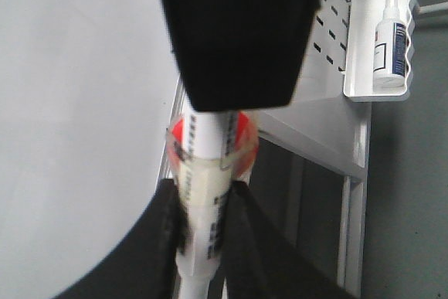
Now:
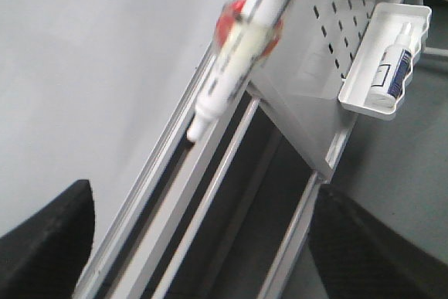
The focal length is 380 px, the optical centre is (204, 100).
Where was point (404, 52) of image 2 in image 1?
[396, 25]
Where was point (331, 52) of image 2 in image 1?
[319, 50]
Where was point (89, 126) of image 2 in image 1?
[56, 243]
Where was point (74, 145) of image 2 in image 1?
[43, 272]
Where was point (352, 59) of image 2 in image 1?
[345, 48]
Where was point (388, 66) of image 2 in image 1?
[384, 44]
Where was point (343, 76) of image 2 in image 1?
[341, 69]
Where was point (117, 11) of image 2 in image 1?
[49, 106]
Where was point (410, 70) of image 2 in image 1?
[409, 42]
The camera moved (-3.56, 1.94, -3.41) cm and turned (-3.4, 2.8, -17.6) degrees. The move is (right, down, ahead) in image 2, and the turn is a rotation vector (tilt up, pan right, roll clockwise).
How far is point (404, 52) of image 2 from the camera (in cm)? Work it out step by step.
Same point in image 1: (396, 25)
Lens distortion: small
With the camera's turn undone = (396, 25) rotated by (3.4, -2.8, 17.6) degrees = (392, 62)
Parallax in x = 392 - 404 = -12 px
Pixels from centre = 392 - 204 = 188 px
Depth = (focal length * move right - pixels from centre * move ahead) / parallax = (380 * (-3.56) - 188 * (-3.41)) / (-12) = (-1352.8 - (-641.08)) / (-12) = -711.72 / (-12) = 59.3 cm
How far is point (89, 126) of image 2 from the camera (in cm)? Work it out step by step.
Same point in image 1: (56, 243)
Lens distortion: small
With the camera's turn undone = (56, 243) rotated by (3.4, -2.8, 17.6) degrees = (4, 167)
Parallax in x = 4 - 89 = -85 px
Pixels from centre = 4 - 204 = -200 px
Depth = (focal length * move right - pixels from centre * move ahead) / parallax = (380 * (-3.56) - (-200) * (-3.41)) / (-85) = (-1352.8 - 682) / (-85) = -2034.8 / (-85) = 23.9 cm
